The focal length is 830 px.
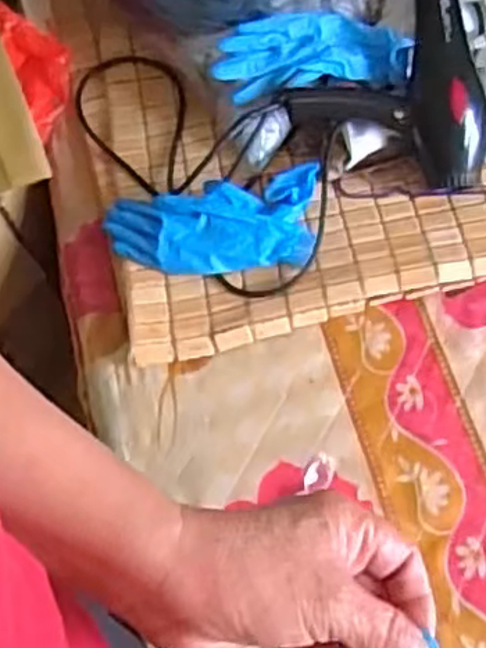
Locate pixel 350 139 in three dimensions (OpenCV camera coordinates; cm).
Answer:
(11.4, -19.6, 85.8)

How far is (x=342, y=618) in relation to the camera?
0.328 m

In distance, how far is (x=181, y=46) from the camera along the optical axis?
2.902 feet

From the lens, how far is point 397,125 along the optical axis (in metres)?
0.872

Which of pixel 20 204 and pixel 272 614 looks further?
pixel 20 204

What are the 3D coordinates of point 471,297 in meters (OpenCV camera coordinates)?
(0.234, -0.027, 0.835)

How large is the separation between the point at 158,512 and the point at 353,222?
1.952 feet

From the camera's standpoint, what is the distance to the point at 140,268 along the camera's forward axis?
86.4 centimetres

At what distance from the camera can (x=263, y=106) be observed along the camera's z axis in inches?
32.82

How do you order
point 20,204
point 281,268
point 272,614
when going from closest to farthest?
point 272,614, point 281,268, point 20,204

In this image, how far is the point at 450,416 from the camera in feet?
2.615

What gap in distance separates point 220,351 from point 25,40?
1.344ft

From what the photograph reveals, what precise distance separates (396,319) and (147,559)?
548 millimetres

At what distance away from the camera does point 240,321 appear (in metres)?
0.836

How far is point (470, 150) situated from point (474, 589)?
41.3 centimetres

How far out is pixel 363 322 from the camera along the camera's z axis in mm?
835

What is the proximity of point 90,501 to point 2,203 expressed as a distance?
26.48 inches

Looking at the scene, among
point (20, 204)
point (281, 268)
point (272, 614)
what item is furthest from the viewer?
point (20, 204)

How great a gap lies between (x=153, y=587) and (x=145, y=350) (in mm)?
522

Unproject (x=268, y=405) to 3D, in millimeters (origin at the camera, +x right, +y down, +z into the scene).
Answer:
(27, 79, 836)

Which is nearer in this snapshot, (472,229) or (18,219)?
(472,229)

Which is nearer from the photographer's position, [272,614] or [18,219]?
[272,614]

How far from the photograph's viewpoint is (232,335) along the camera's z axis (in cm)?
83.7
